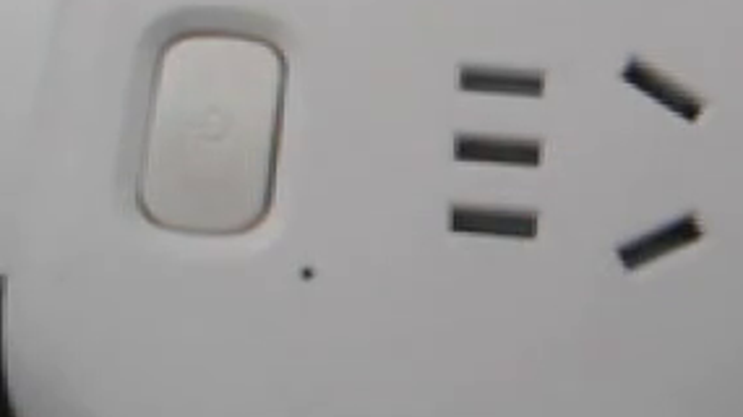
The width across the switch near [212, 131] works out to 1 centimetre.
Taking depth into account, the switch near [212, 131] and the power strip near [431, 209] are 2 centimetres apart.
